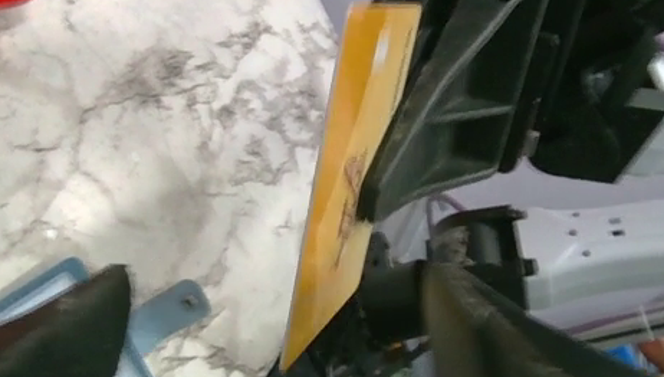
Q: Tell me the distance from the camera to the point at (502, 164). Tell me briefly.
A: 22.5cm.
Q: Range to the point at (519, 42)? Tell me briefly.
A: Estimated at 20.8cm.
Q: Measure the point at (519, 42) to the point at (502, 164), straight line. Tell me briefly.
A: approx 4.3cm
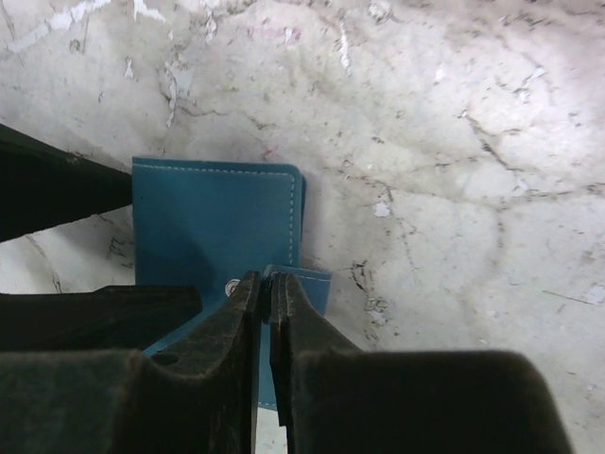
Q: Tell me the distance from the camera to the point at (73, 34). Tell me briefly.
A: 18.2cm.
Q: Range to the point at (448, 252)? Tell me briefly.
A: Estimated at 16.1cm.
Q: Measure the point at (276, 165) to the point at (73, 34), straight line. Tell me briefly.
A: approx 11.8cm
